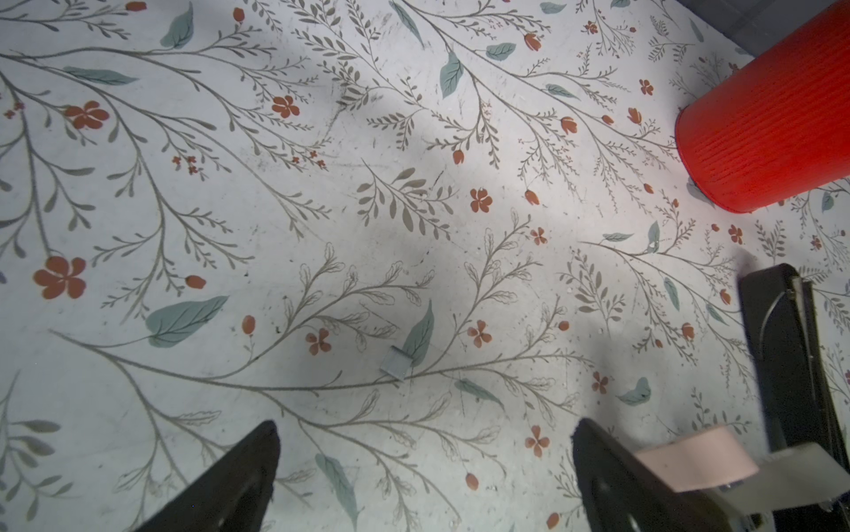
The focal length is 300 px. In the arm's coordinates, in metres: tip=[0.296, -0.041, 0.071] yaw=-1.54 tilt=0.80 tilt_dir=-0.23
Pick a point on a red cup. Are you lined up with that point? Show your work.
Red cup: at (773, 120)
Where the gripper would land, going straight down: (391, 412)
Offset right in the image ≈ 0.251 m
Offset up in the image ≈ 0.169 m
Image right, in the arm's axes = (cos(yaw), sin(yaw)) = (cos(-1.54), sin(-1.54)) = (0.031, -1.000)
Image up, in the arm's axes = (-sin(yaw), cos(yaw)) = (1.000, 0.031)
Move = offset right · image right + offset up · image up = 0.251 · (0.031, -1.000) + 0.169 · (1.000, 0.031) = (0.177, -0.246) m
Goal = tip + move = (0.296, -0.041) + (0.177, -0.246) = (0.473, -0.287) m
Length of the move = √(0.177² + (-0.246)²) = 0.303 m
Lined up (within 0.02 m)? 0.303 ≥ 0.02, so no
